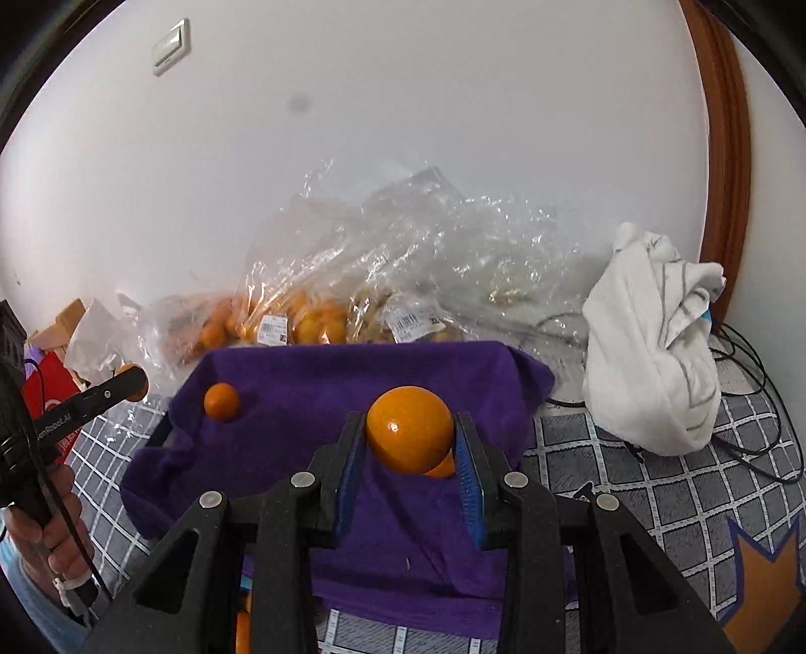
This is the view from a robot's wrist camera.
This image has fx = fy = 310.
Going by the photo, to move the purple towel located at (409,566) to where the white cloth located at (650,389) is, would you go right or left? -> right
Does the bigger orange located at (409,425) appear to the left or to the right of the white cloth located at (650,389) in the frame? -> left
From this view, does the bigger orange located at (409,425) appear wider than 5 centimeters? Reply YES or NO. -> NO
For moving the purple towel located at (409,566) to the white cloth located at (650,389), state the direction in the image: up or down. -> up
